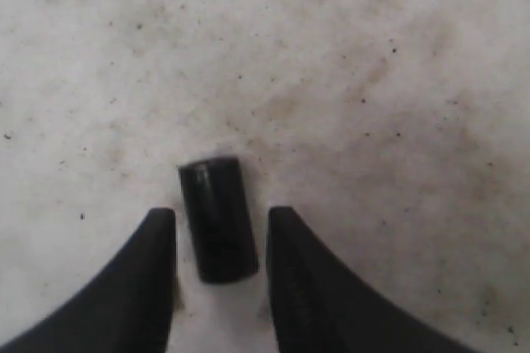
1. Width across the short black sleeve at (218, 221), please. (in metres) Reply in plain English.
To fit around the short black sleeve at (218, 221), the fingers should spread 0.018 meters.
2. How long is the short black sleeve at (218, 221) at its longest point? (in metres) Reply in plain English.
The overall length of the short black sleeve at (218, 221) works out to 0.035 meters.
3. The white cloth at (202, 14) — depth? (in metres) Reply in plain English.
Along the camera's viewing axis, the white cloth at (202, 14) is 0.144 meters out.
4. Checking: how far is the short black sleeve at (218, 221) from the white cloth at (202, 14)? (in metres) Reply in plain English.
The distance separating the short black sleeve at (218, 221) and the white cloth at (202, 14) is roughly 0.061 meters.
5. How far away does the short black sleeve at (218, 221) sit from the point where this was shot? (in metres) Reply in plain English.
Seen from the camera, the short black sleeve at (218, 221) lies at a depth of 0.133 meters.
